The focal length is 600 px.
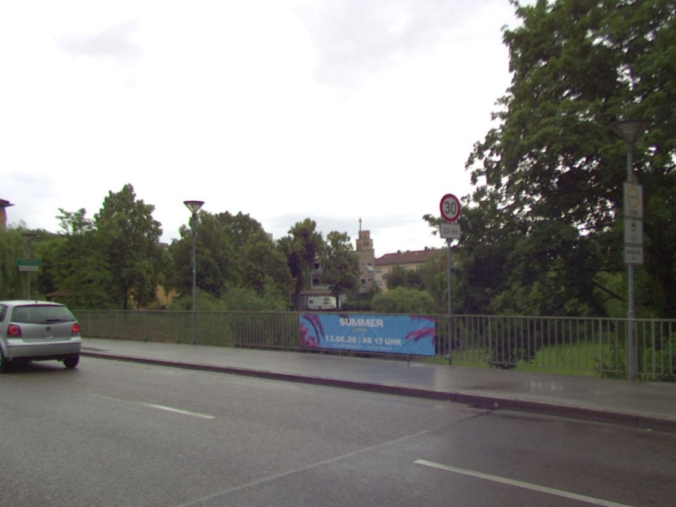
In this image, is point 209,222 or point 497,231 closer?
point 497,231

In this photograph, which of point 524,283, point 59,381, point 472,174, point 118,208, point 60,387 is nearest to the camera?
point 60,387

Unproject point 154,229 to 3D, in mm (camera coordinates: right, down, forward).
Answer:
(-19040, -2434, 62204)

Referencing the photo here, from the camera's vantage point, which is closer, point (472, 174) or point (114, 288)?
point (472, 174)

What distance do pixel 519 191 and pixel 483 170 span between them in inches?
127

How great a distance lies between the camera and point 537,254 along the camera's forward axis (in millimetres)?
16849

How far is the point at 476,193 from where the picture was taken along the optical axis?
950 inches

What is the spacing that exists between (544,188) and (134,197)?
49.2m

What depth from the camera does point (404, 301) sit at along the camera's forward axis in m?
72.2

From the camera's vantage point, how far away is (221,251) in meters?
69.9

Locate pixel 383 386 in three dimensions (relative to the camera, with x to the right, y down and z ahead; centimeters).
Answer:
(102, 286, 1308)

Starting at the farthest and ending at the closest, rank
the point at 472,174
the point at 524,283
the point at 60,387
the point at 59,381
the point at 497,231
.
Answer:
the point at 472,174 → the point at 497,231 → the point at 524,283 → the point at 59,381 → the point at 60,387

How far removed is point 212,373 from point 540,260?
9704mm

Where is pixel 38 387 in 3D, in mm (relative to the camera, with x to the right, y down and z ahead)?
(-5438, 2383, 10753)

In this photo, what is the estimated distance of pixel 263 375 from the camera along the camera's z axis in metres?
11.3

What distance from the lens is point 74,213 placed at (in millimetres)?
54287

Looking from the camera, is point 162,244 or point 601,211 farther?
point 162,244

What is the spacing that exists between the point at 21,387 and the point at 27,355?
663mm

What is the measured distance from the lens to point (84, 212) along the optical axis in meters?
54.9

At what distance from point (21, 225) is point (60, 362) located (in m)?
45.9

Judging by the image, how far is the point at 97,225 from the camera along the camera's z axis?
5610cm

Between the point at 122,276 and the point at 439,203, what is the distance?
51202 mm

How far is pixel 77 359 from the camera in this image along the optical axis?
1156 centimetres
